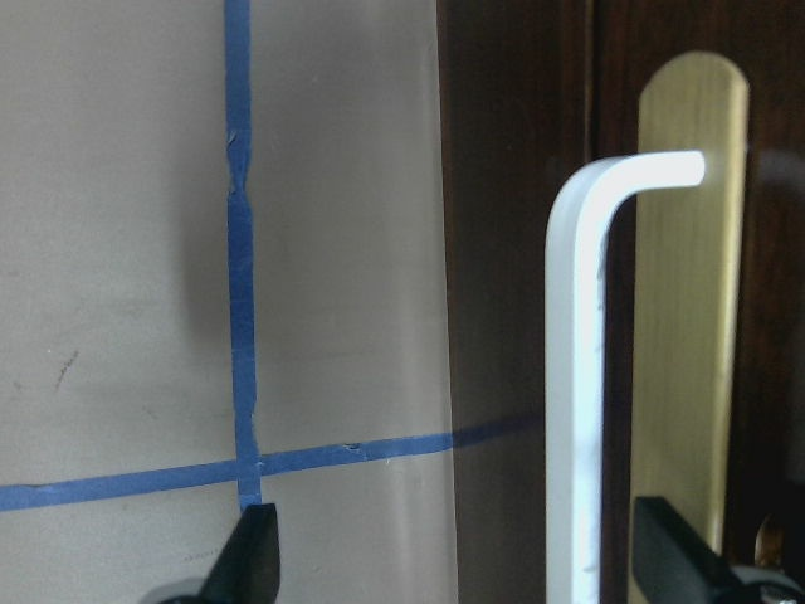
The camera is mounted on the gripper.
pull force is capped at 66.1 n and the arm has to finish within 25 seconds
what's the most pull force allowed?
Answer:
66.1 n
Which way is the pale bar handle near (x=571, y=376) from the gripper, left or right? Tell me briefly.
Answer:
Right, as far as I can tell.
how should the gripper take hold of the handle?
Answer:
close around the straight upright part
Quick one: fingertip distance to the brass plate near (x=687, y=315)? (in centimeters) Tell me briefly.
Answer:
approx 8.0 cm
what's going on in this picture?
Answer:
a gripper is in front of a white handle by a gold-coloured plate on dark wood, with blue tape lines crossing a greyish surface to the left.
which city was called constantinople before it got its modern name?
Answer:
istanbul was once called constantinople.
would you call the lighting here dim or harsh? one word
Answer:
dim
